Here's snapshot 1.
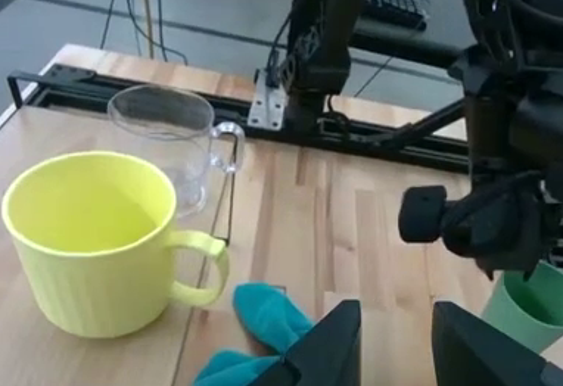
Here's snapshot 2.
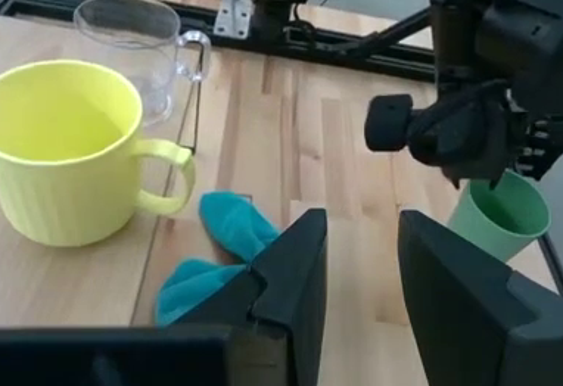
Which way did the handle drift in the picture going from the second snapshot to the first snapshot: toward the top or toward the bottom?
Toward the bottom.
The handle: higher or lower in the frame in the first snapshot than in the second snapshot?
Lower.
